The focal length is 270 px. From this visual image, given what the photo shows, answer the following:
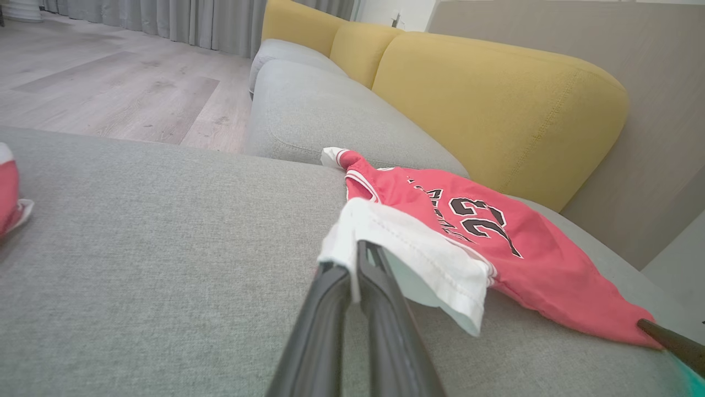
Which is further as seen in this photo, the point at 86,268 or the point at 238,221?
the point at 238,221

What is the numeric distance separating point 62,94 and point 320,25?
75.27 inches

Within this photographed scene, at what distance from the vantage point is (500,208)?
0.368 m

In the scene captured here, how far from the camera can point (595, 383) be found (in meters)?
0.198

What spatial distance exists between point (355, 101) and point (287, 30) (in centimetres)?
197.7

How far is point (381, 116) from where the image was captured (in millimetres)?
826

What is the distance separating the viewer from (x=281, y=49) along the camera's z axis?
1733mm

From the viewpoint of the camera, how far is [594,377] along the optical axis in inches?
7.97

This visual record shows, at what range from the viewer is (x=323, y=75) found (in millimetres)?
1139

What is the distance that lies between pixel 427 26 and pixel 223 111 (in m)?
1.325

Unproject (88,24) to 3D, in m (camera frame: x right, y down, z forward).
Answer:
(-2.438, -1.726, 2.304)

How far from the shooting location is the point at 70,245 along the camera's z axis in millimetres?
161

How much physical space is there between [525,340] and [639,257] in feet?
2.883

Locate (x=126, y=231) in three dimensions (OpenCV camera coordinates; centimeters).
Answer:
(-15.7, 1.4, 18.2)

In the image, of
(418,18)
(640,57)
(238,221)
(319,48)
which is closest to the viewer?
(238,221)

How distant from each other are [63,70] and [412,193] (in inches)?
78.97

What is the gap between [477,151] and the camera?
77.8cm

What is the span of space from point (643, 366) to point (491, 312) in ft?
0.546

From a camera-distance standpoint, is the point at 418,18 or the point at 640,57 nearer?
the point at 640,57

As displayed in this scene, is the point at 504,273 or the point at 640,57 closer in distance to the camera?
the point at 504,273

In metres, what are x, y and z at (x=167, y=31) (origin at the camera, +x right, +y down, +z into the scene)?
(-1.924, -1.866, 2.689)

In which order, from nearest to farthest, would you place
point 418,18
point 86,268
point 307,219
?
1. point 86,268
2. point 307,219
3. point 418,18

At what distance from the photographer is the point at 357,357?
0.158m
